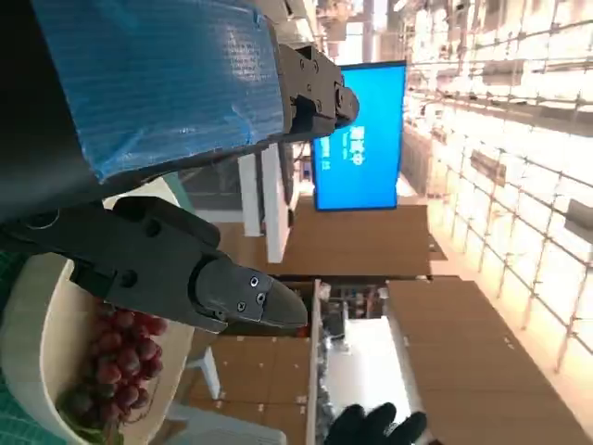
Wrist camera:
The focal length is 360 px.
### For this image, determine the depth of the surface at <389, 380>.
100.3 inches

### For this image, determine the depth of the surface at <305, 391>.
82.0 inches

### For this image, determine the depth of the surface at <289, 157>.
59.6 inches

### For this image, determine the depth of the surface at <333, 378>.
101.8 inches

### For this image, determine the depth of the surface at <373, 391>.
97.7 inches

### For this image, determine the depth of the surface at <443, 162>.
185.6 inches

